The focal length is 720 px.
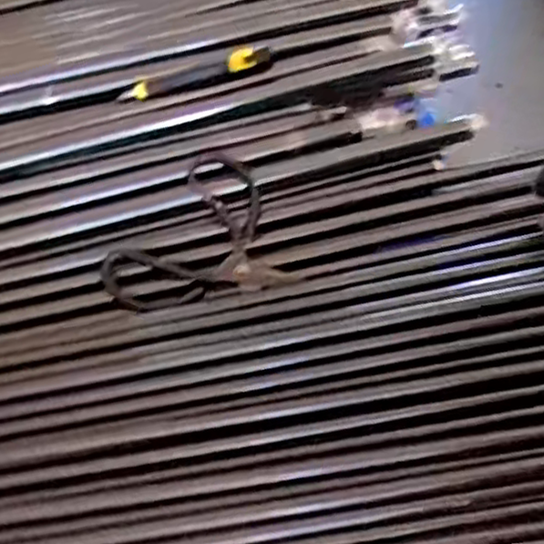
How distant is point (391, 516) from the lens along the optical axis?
485 mm

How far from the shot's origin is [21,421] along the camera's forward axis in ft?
1.773

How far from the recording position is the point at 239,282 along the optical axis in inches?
24.73

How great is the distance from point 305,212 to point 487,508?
0.312 meters

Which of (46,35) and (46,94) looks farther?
(46,35)

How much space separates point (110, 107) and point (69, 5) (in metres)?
0.232

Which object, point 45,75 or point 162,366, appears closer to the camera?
point 162,366

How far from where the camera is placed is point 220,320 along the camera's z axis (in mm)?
582

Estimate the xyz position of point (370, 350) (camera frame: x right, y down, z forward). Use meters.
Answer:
(0.073, 0.058, 0.534)

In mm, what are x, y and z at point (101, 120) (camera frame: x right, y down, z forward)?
(-165, -147, 716)

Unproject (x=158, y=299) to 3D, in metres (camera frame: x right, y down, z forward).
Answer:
(-0.096, 0.023, 0.623)

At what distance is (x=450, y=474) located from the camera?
19.37 inches

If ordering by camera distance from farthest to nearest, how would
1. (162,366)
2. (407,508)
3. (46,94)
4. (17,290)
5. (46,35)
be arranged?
(46,35) > (46,94) > (17,290) > (162,366) > (407,508)

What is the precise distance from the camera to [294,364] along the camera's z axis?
533 millimetres

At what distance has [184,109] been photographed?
0.719 m

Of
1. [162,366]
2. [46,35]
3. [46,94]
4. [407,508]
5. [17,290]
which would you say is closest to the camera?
[407,508]

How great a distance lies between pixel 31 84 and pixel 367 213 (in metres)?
0.360

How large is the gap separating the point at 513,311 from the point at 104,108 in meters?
0.434

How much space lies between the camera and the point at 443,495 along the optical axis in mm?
487

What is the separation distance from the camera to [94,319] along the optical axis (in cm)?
61.6

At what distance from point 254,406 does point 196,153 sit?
0.274m

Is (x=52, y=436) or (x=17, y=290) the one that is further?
(x=17, y=290)

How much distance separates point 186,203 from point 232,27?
216 mm
